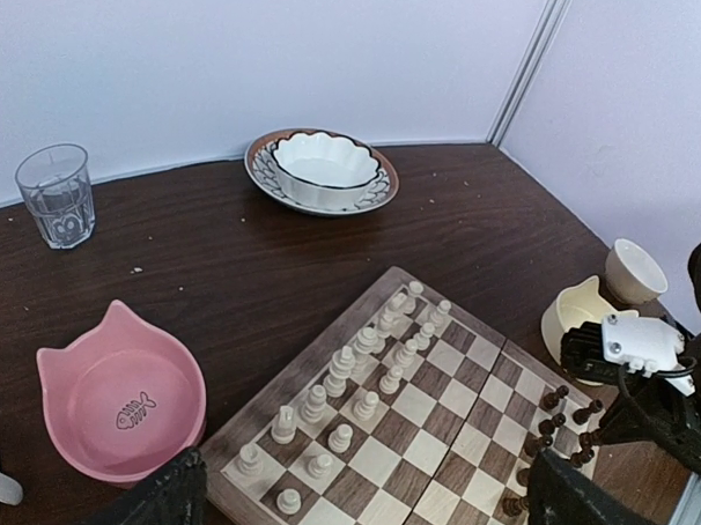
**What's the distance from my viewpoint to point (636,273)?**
19.8 inches

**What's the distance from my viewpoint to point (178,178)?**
18.8 inches

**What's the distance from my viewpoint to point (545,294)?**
18.9 inches

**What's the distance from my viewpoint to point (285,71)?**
19.9 inches

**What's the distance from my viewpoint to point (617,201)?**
25.7 inches

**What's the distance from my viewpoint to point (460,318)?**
14.9 inches

